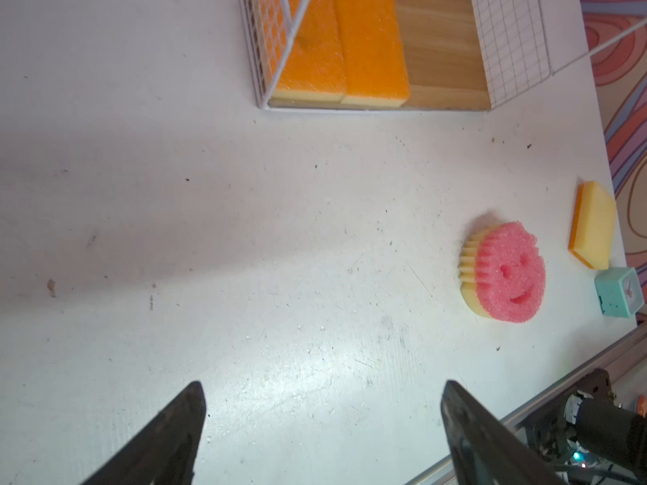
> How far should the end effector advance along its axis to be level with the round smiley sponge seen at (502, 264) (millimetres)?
Around 193 mm forward.
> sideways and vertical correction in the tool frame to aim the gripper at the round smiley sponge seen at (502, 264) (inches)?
The gripper should go 7.8 in to the right and 2.6 in down.
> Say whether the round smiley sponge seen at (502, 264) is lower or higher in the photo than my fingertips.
In the photo, the round smiley sponge seen at (502, 264) appears higher than the fingertips.
